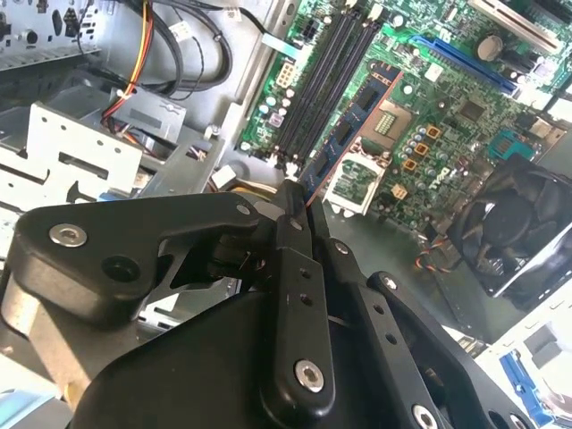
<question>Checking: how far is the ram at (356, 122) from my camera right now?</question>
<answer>Its depth is about 5.5 in.</answer>
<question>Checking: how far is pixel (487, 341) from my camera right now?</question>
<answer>Its depth is about 10.7 in.</answer>
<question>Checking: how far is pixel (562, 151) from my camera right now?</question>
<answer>Its depth is about 11.4 in.</answer>
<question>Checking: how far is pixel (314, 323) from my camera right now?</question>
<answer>Its depth is about 2.9 in.</answer>
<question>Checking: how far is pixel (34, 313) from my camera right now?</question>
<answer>Its depth is about 2.6 in.</answer>
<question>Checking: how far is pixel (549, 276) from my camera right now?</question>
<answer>Its depth is about 9.7 in.</answer>
